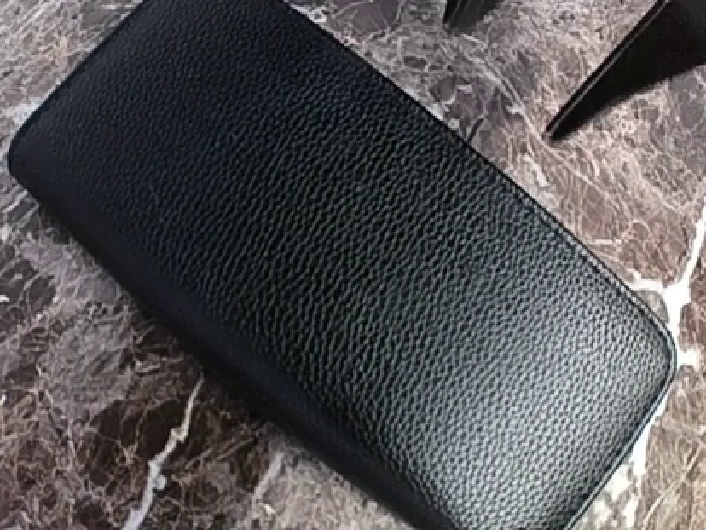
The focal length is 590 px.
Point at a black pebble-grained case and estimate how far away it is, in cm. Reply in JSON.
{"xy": [374, 287], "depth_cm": 16.5}
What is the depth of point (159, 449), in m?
0.18
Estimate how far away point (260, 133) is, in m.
0.17
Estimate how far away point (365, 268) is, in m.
0.17
